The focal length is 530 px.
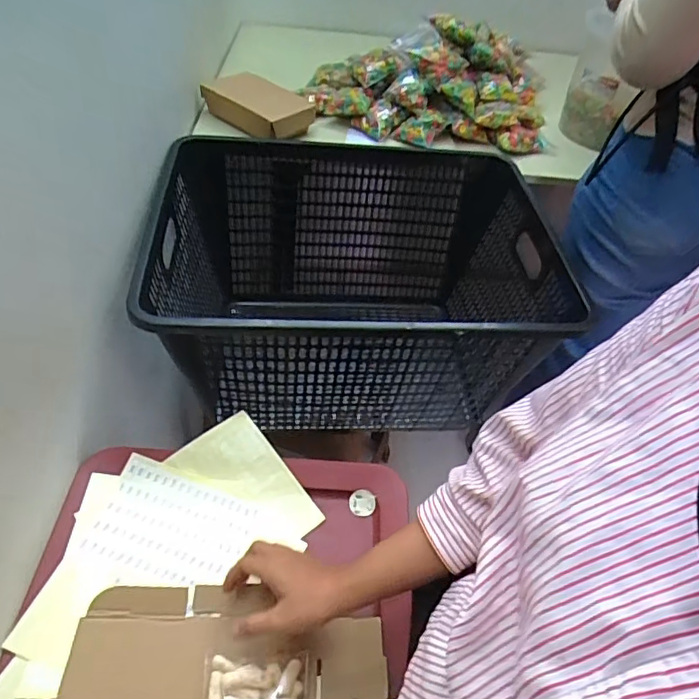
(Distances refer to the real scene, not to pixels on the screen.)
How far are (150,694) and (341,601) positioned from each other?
0.214 m

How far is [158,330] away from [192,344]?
0.056 meters

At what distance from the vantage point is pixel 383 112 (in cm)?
95.2

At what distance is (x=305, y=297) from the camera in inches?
41.83

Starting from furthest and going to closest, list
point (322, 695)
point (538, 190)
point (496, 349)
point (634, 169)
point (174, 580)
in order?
point (538, 190), point (634, 169), point (496, 349), point (174, 580), point (322, 695)

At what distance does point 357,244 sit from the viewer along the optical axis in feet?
3.324

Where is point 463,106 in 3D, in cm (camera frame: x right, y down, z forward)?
(20.6, -43.9, 95.1)

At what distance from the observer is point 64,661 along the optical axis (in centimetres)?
47.8

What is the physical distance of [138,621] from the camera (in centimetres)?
50.4

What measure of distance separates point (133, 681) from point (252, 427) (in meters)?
0.270

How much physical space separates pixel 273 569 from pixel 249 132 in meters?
0.755

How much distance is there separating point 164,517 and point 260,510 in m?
0.102

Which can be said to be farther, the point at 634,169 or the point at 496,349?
the point at 634,169

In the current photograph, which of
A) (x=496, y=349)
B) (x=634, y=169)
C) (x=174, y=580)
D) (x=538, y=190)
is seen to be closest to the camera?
(x=174, y=580)

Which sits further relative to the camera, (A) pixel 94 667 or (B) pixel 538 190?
(B) pixel 538 190

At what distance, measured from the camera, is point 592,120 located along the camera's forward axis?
3.100ft

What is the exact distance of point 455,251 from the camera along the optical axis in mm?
1015

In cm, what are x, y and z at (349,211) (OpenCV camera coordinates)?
(0.1, -25.2, 96.0)

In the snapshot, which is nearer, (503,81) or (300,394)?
(300,394)

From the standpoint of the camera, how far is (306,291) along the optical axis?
3.470 ft

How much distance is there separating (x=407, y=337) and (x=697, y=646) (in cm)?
45.6

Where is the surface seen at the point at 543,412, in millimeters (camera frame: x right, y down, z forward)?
(137, 44, 370)

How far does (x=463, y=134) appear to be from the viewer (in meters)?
0.963
